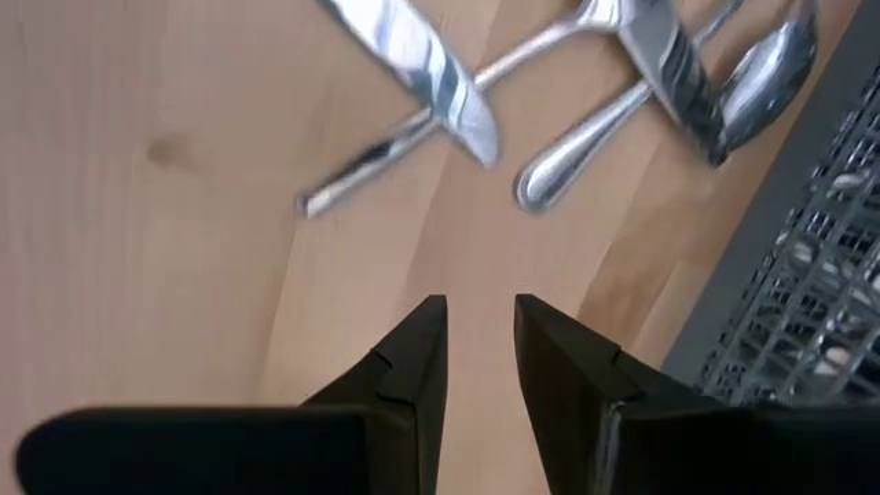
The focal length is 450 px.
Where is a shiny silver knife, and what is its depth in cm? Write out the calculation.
Position in the image: (387, 22)
Endpoints: (405, 83), (444, 44)
Span in pixels = √((444 − 405)² + (83 − 44)²) = 55 px
Physical span ≈ 1.8 cm
Depth = focal length × physical span ÷ span in pixels = 450 × 1.8 ÷ 55 = 14.7 cm
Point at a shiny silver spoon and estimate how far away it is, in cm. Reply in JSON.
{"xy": [765, 83], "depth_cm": 18.7}
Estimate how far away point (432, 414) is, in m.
0.082
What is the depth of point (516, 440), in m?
0.248
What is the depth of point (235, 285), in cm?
16.0
